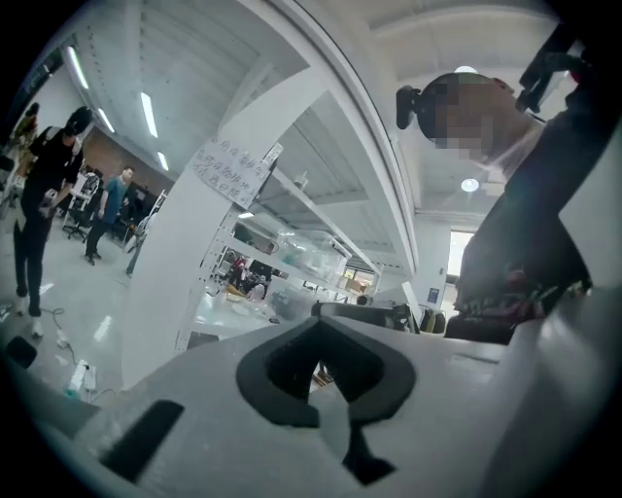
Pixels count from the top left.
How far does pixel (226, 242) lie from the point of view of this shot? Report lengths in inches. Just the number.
24.3

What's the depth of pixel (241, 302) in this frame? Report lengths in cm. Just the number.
97.9

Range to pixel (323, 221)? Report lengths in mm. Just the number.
1056

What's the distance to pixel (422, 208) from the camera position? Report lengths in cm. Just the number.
386.3

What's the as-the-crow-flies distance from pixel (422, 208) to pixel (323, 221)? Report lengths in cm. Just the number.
444.0

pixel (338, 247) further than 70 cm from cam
yes

